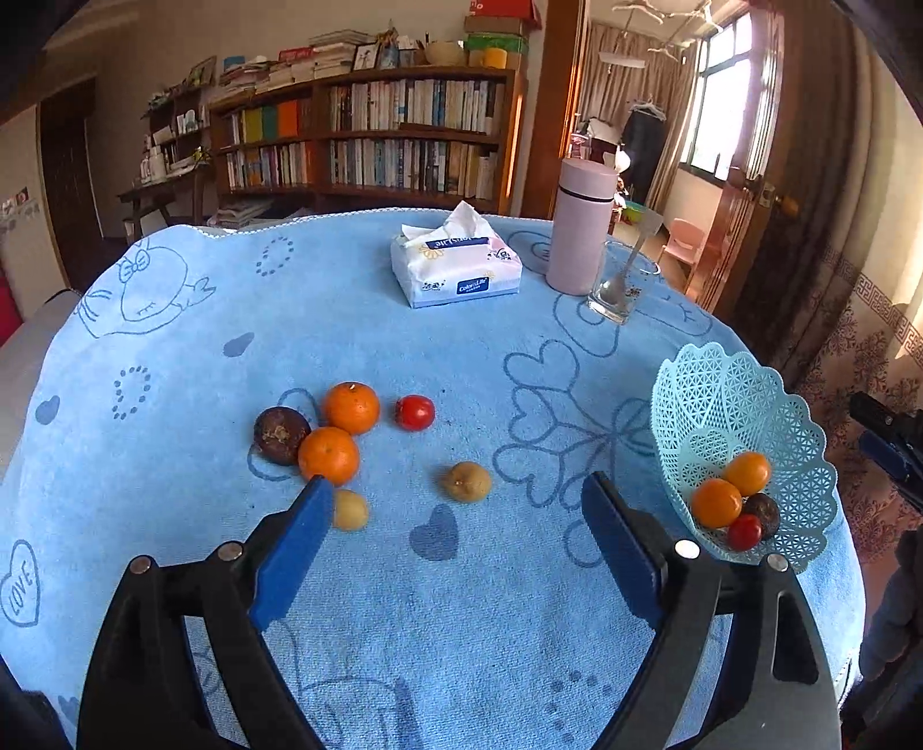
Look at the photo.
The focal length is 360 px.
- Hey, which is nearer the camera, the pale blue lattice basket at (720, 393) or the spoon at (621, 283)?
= pale blue lattice basket
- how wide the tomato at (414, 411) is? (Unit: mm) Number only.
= 28
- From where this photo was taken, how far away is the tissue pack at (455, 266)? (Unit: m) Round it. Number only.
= 0.34
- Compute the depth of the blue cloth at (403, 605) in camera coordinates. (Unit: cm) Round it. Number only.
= 17
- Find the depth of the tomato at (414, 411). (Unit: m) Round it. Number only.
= 0.24
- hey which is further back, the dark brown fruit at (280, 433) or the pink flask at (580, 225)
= pink flask
